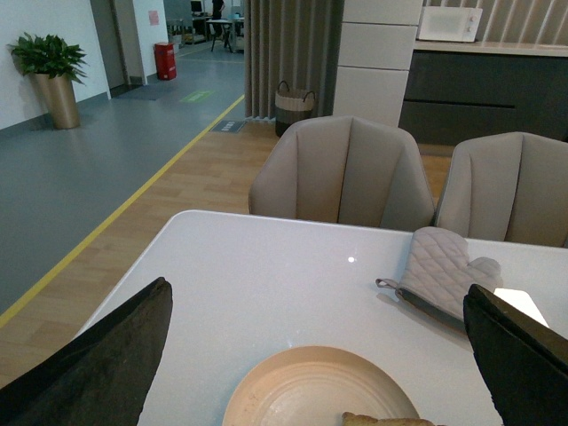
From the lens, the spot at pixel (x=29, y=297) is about 61.1 in away.
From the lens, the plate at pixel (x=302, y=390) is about 17.8 in away.
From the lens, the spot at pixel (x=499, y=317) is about 3.3 in away.
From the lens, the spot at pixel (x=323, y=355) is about 18.5 in away.
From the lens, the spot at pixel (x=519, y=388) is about 3.1 in away.
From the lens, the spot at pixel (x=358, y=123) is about 35.1 in away.
